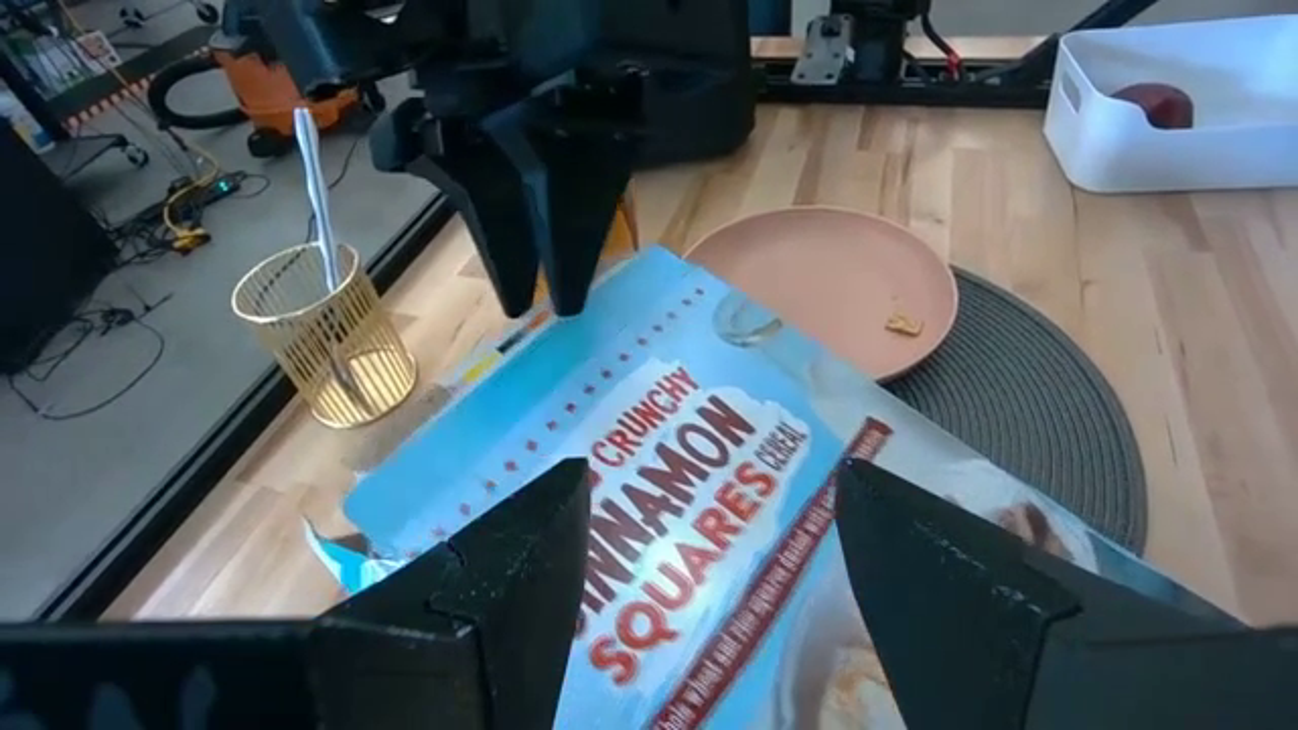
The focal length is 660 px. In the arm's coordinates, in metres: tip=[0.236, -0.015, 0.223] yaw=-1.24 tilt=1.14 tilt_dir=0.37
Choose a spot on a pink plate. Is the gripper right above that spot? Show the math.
Pink plate: pixel (832, 264)
Spot straight below the gripper: below the image
Gap right in the image ≈ 0.108 m
Gap up in the image ≈ 0.355 m
Image right, in the arm's axes = (cos(yaw), sin(yaw)) = (cos(-1.24), sin(-1.24)) = (0.325, -0.946)
Image up, in the arm's axes = (-sin(yaw), cos(yaw)) = (0.946, 0.325)
Move = gap right × image right + gap up × image up = 0.108 × (0.325, -0.946) + 0.355 × (0.946, 0.325) = (0.371, 0.013) m
Goal = tip + move = (0.236, -0.015) + (0.371, 0.013) = (0.607, -0.002) m
Length of the move = √(0.371² + 0.013²) = 0.371 m
Lined up (within 0.02 m)? 0.371 ≥ 0.02, so no
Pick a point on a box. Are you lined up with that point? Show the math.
Box: pixel (670, 386)
Spot straight below the gripper: below the image
Gap right in the image ≈ -0.013 m
Gap up in the image ≈ 0.123 m
Image right, in the arm's axes = (cos(yaw), sin(yaw)) = (cos(-1.24), sin(-1.24)) = (0.325, -0.946)
Image up, in the arm's axes = (-sin(yaw), cos(yaw)) = (0.946, 0.325)
Move = gap right × image right + gap up × image up = -0.013 × (0.325, -0.946) + 0.123 × (0.946, 0.325) = (0.112, 0.052) m
Goal = tip + move = (0.236, -0.015) + (0.112, 0.052) = (0.348, 0.037) m
Length of the move = √(0.112² + 0.052²) = 0.123 m
Lined up (within 0.02 m)? 0.123 ≥ 0.02, so no
